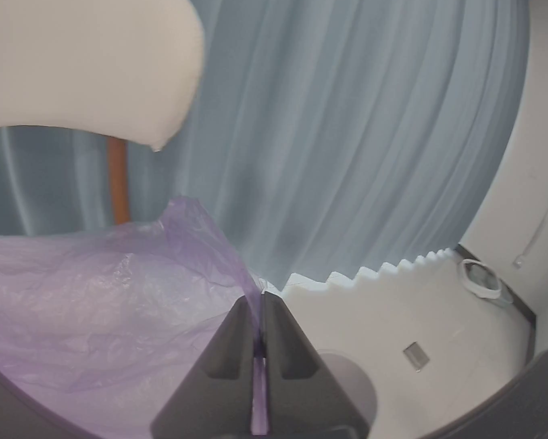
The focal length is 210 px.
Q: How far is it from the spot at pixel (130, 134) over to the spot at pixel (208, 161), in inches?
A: Approximately 11.7 inches.
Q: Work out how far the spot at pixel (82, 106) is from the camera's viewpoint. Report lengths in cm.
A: 13.0 centimetres or so.
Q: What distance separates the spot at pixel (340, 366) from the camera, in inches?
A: It's 18.2 inches away.
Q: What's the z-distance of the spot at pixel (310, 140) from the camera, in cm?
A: The depth is 57.4 centimetres.
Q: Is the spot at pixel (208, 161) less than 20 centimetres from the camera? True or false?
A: False.
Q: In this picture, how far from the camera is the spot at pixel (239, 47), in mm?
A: Its depth is about 330 millimetres.
